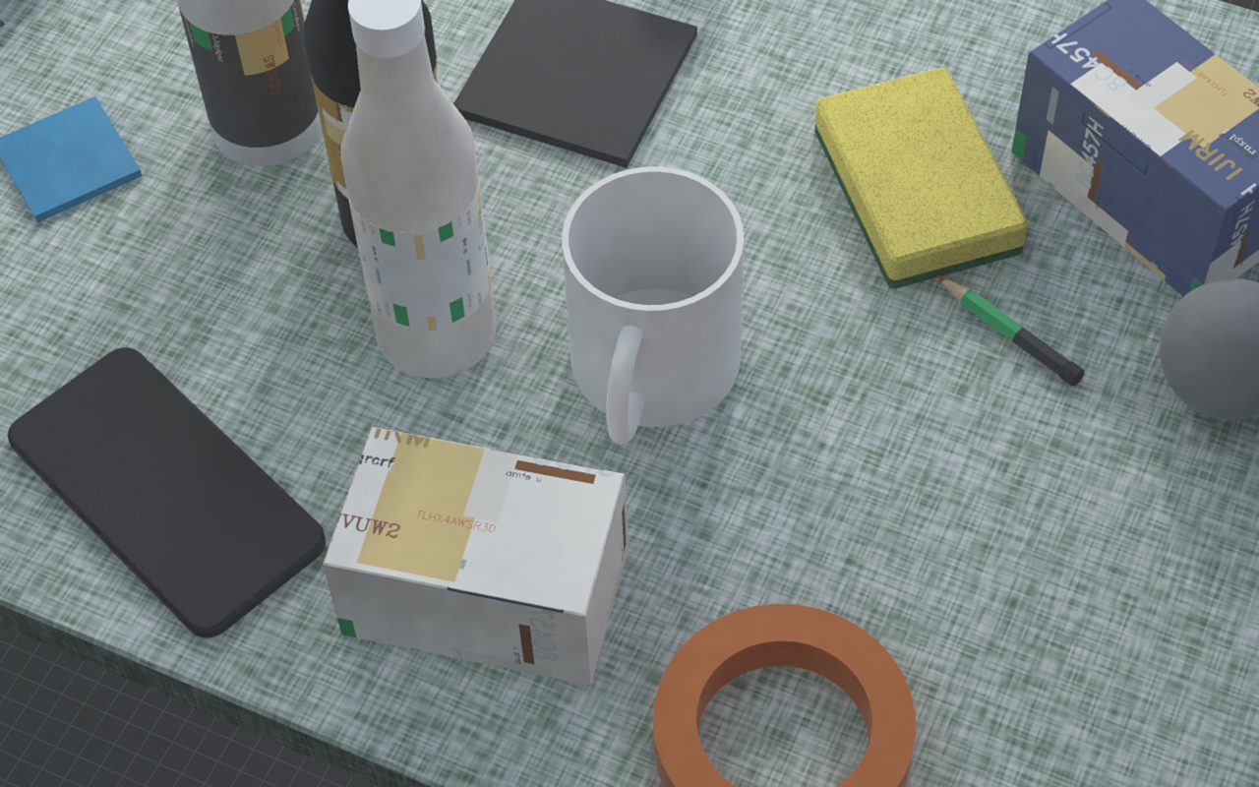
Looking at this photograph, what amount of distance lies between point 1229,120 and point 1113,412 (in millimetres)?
151

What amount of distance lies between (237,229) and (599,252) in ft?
0.660

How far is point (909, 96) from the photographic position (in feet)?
3.928

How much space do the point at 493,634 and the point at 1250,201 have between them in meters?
0.411

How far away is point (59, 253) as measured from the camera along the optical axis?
118.5cm

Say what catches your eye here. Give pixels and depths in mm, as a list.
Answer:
- ball [1215, 349]: 1064 mm
- sponge [920, 177]: 1167 mm

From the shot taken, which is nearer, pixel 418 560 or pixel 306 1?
pixel 418 560

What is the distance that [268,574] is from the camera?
1.067 m

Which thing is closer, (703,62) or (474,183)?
(474,183)

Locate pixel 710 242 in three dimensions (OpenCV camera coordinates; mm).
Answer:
(39, -72, 1109)

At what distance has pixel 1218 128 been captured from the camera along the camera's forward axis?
1.112 metres

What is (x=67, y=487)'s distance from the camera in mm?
1096

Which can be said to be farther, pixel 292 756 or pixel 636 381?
pixel 292 756

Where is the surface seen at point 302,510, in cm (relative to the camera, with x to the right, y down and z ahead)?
(-15.3, 5.5, 108.6)

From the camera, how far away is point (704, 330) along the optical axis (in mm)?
1062

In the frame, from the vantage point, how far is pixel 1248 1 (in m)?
2.114

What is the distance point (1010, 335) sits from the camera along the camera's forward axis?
1.134m

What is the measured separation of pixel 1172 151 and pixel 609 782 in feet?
1.317
